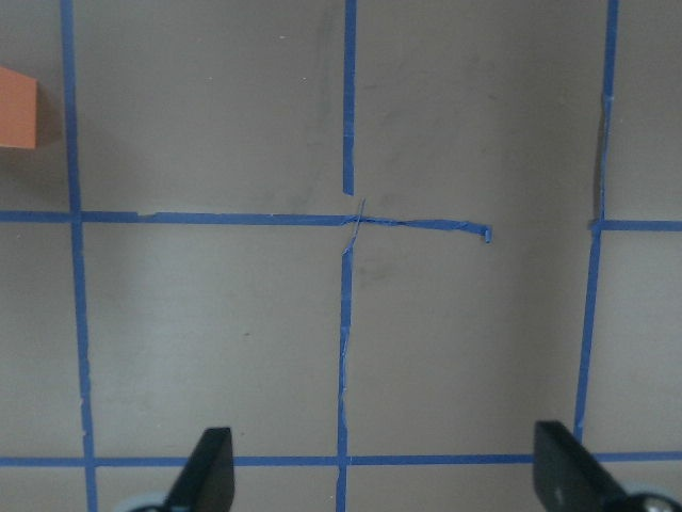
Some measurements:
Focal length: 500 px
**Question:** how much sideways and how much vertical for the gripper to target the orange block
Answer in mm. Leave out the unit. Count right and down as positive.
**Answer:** [-278, -169]

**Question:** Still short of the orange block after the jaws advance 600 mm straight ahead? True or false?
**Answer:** False

